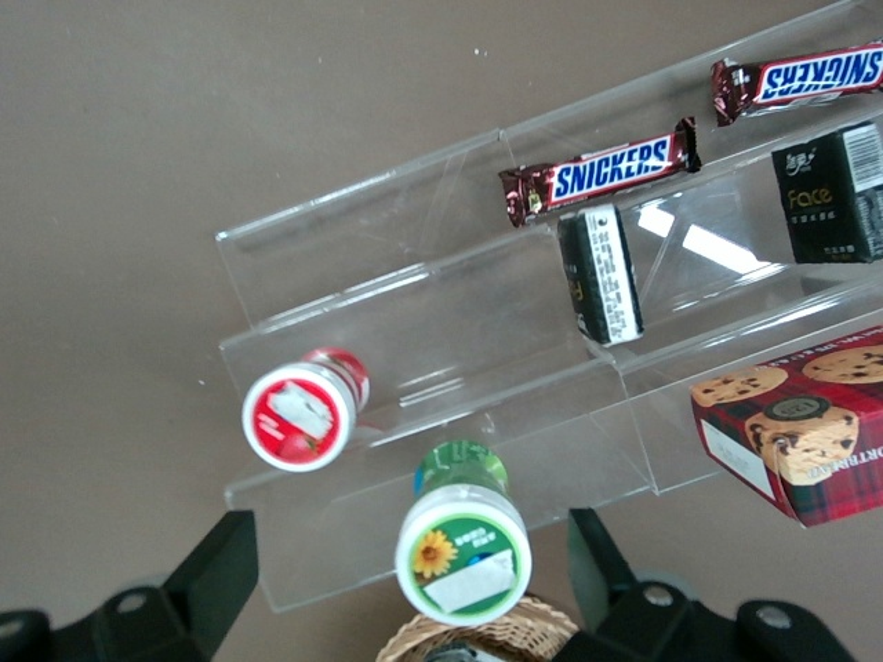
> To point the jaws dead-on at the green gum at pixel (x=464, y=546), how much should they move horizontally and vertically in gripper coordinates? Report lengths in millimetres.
Go 16 mm right and 39 mm down.
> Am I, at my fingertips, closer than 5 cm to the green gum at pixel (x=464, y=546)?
no
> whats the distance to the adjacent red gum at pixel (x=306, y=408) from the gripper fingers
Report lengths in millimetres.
About 129 mm straight-line.
